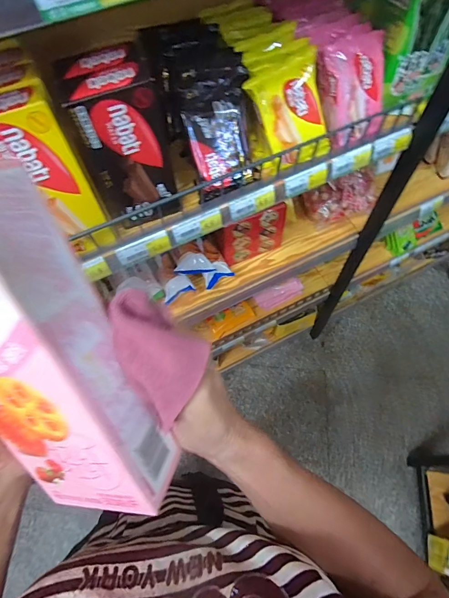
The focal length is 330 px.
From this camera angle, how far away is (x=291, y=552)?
24.0 centimetres

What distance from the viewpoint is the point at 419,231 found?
3.834 ft

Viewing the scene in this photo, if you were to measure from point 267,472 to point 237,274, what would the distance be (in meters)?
0.58

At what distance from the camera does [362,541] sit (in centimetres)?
25.3

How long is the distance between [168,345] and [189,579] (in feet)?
0.60

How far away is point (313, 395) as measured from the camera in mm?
1336

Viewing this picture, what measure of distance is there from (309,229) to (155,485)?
0.75 m

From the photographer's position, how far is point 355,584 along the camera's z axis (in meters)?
0.26

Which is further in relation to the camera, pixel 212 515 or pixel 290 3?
pixel 290 3

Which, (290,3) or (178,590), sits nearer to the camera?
(178,590)

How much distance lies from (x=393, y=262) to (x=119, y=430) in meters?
1.18

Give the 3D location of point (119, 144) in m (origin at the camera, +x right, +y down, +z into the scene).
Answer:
(-0.118, -0.173, 0.366)

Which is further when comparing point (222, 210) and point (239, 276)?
point (239, 276)

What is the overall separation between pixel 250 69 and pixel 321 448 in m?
1.23

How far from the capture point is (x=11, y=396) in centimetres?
19.2

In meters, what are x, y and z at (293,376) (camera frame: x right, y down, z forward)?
(0.287, 0.324, 1.375)

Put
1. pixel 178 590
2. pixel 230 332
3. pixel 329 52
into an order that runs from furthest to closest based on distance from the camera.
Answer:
1. pixel 230 332
2. pixel 329 52
3. pixel 178 590

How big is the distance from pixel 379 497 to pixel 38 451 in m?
1.28

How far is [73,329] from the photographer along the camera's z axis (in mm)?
185

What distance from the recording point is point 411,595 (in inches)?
9.81

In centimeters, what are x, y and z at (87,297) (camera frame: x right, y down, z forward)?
(-8.3, -0.1, 19.8)

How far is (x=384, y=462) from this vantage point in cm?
119.0

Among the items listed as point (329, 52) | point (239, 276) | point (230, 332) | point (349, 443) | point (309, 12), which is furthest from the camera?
point (349, 443)
